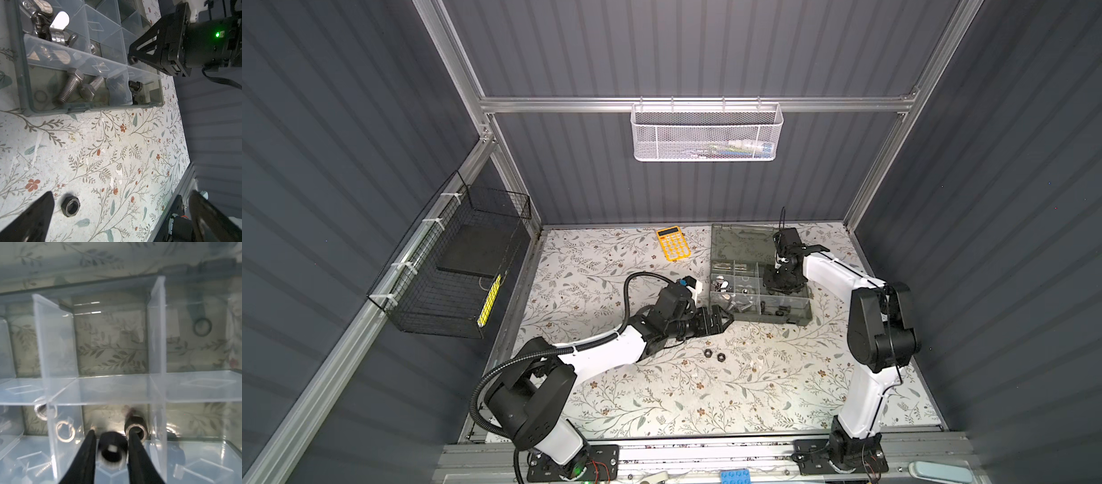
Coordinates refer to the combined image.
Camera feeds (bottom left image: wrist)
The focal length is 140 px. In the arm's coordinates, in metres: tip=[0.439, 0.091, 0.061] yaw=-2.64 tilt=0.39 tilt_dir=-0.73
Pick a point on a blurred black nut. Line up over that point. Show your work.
Blurred black nut: at (112, 451)
Going straight down, the gripper lands at: (111, 435)
Gap right in the image ≈ 0.001 m
Gap up in the image ≈ -0.009 m
Image right, in the arm's axes = (cos(yaw), sin(yaw)) = (cos(-2.64), sin(-2.64)) = (-0.877, -0.481)
Image up, in the arm's axes = (-sin(yaw), cos(yaw)) = (0.481, -0.877)
Move = gap right · image right + gap up · image up = 0.001 · (-0.877, -0.481) + (-0.009) · (0.481, -0.877) = (-0.005, 0.007) m
Goal = tip + move = (0.439, 0.091) + (-0.005, 0.007) = (0.434, 0.098) m
Distance to move = √((-0.005)² + 0.007²) = 0.009 m
Lined up before moving (within 0.02 m)? 0.009 < 0.02, so yes
